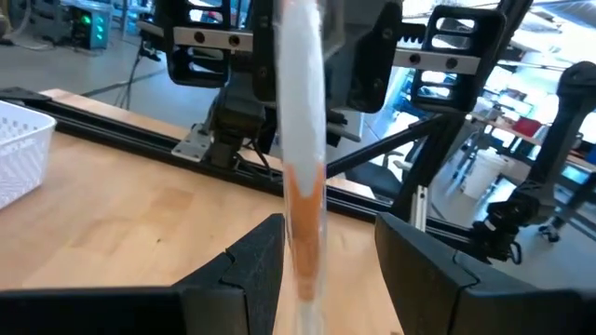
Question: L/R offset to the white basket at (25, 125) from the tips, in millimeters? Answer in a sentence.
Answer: The arm's lateral step to align the jaws with the white basket at (25, 125) is 342 mm left.

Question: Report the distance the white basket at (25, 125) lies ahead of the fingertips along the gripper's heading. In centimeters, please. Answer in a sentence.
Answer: The forward offset of the white basket at (25, 125) from the gripper's fingertips along the approach axis is 25.9 cm.

